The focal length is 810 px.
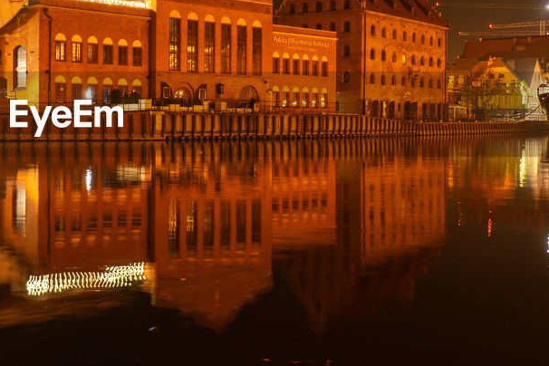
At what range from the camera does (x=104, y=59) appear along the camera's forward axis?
64455 millimetres

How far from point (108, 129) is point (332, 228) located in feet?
131

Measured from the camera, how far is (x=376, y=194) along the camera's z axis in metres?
25.7

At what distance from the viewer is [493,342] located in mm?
9594

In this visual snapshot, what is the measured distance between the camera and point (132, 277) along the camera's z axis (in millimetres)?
11961

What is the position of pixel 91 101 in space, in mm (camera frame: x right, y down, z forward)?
(-13079, -5785, 57208)

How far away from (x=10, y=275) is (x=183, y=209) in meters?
8.49

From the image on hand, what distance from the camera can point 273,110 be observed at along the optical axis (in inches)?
2974

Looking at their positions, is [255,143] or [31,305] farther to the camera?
[255,143]

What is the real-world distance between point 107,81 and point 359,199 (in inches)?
1766

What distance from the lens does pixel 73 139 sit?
172ft

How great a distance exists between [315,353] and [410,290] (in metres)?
3.69

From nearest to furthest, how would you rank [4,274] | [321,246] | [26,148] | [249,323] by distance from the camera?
[249,323] → [4,274] → [321,246] → [26,148]

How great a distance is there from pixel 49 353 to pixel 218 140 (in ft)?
174

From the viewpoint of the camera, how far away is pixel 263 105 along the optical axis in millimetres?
78132

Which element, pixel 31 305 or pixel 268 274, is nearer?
pixel 31 305

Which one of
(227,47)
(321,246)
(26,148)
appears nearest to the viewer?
(321,246)

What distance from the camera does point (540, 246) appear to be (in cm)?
1666

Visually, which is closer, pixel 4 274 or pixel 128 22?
pixel 4 274

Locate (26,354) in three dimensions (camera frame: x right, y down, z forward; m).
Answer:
(-2.50, 1.74, 8.12)

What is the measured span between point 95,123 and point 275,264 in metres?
42.3

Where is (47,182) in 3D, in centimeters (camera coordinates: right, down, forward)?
(-741, 2, 2605)

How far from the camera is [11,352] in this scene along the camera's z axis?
814cm
